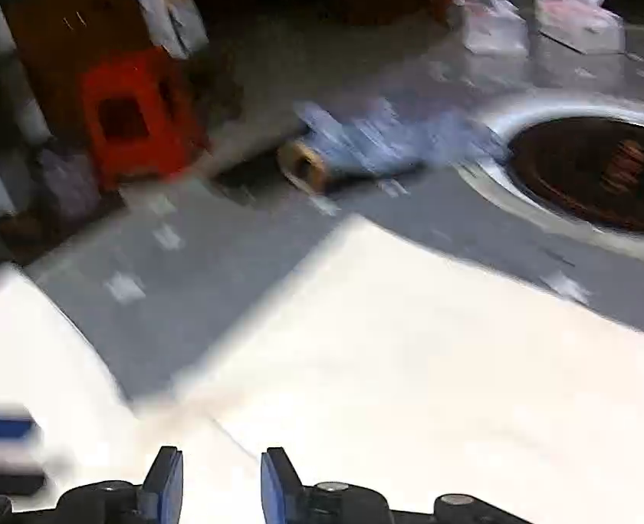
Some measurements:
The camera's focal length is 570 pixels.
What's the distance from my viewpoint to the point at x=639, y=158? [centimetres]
48 cm, roughly.
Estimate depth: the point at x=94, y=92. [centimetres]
190 cm from the camera.
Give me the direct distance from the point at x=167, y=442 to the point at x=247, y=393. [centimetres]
Around 5 cm.
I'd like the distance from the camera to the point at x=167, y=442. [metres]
Roughly 0.26 m.
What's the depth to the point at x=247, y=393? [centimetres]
It's 29 cm away.
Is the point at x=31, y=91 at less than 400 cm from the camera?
Yep.
